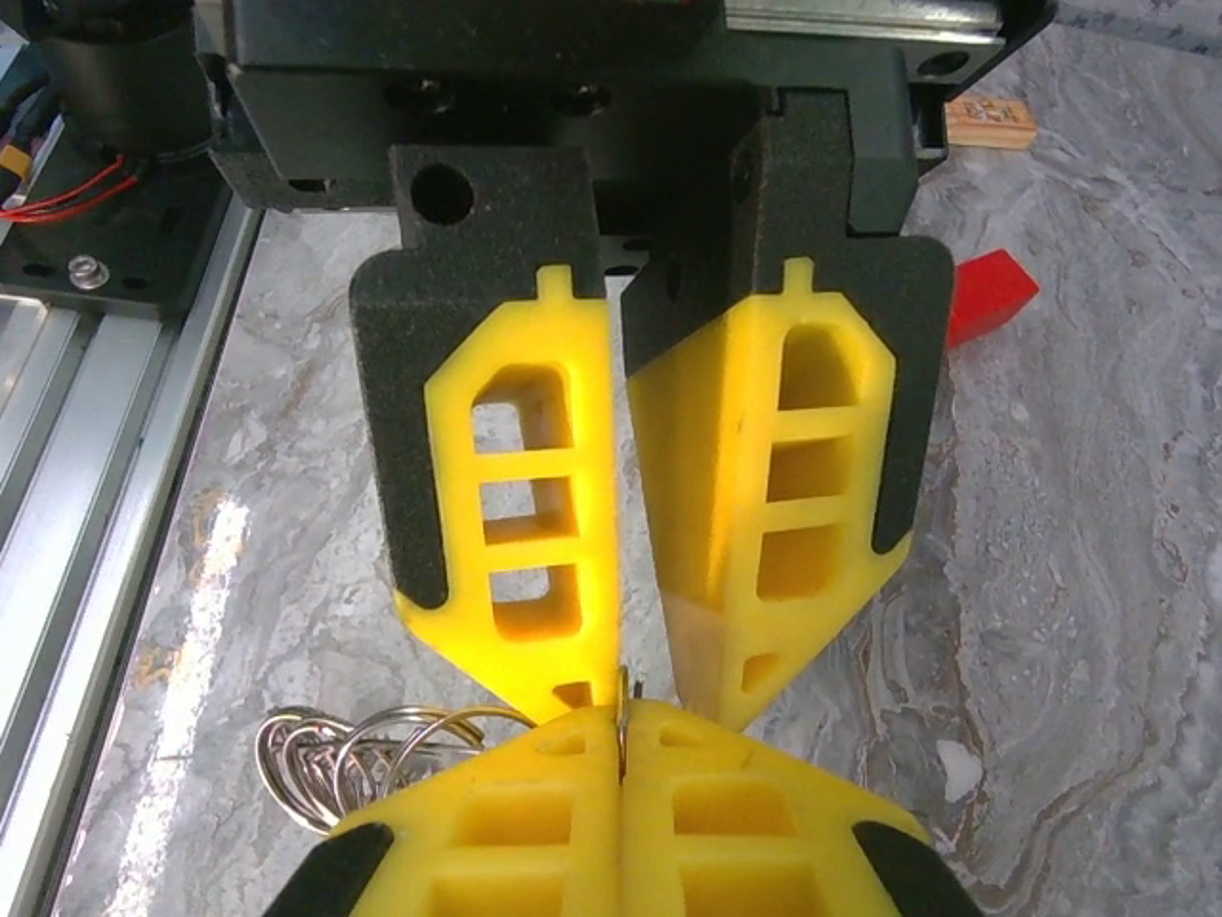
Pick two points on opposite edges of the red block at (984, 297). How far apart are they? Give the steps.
True size ≈ 3.6 cm
Endpoints: (969, 260), (997, 327)
Size in the image = √((997 − 969)² + (327 − 260)²) = 73 px
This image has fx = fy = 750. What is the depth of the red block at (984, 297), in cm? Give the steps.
Distance = focal length × true size / size in the image = 750 × 3.6 / 73 = 37.0 cm
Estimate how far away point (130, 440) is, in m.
0.27
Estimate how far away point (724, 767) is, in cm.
7.3
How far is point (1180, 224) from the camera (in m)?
0.47
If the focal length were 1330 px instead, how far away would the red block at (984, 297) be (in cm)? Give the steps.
Distance = focal length × true size / size in the image = 1330 × 3.6 / 73 = 65.6 cm
